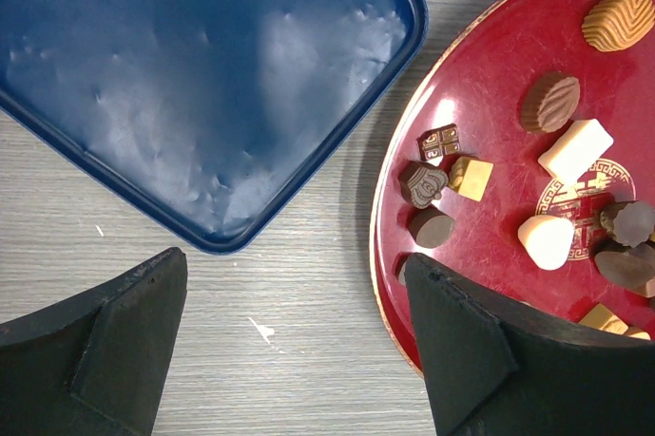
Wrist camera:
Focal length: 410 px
| width (the chocolate at [554, 94]) | 0.027 m |
| estimated depth of the blue tray | 0.223 m |
| the red plate at [521, 42] to the blue tray at [196, 85] dist | 0.185 m |
